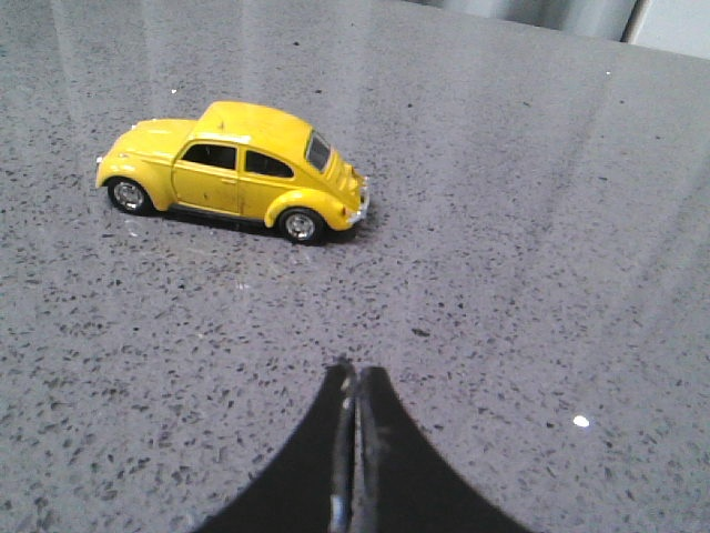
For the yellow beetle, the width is 5 cm.
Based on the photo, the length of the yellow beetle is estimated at 10 cm.
